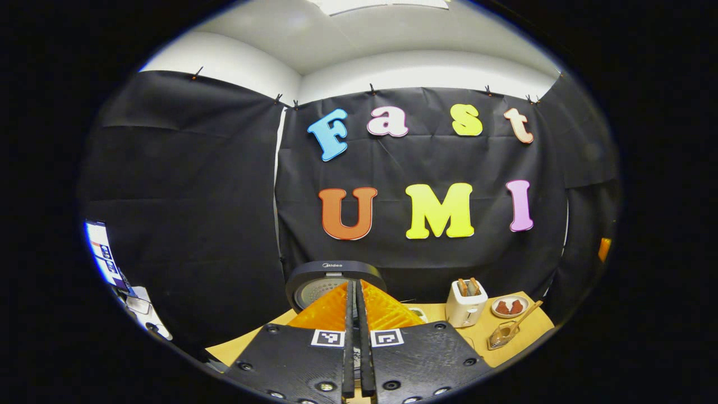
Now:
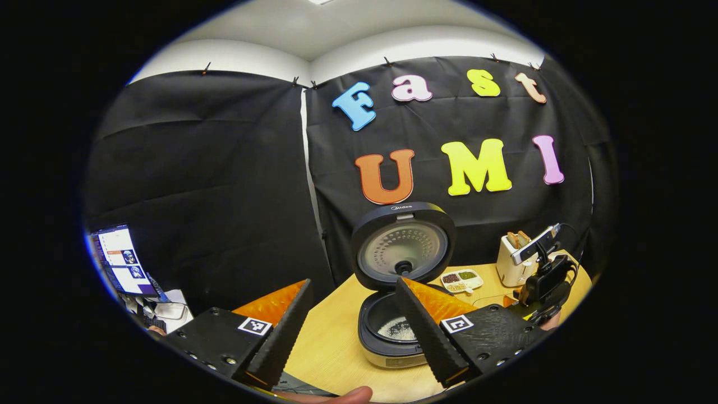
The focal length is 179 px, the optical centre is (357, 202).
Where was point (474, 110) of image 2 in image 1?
[448, 151]
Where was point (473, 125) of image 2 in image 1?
[444, 167]
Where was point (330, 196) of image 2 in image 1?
[291, 224]
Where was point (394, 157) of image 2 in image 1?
[357, 194]
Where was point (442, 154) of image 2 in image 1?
[406, 196]
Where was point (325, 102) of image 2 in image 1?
[301, 126]
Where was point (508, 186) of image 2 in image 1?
[470, 233]
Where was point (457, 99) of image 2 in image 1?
[433, 137]
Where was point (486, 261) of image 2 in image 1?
[436, 301]
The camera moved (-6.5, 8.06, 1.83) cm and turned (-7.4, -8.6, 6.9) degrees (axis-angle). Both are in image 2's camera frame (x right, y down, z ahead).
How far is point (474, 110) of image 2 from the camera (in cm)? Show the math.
Same point in image 1: (448, 151)
Lens distortion: too large to triangulate
Estimated depth ≈ 63.6 cm
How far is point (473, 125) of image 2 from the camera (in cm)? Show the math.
Same point in image 1: (444, 167)
Lens distortion: too large to triangulate
Estimated depth ≈ 65.5 cm
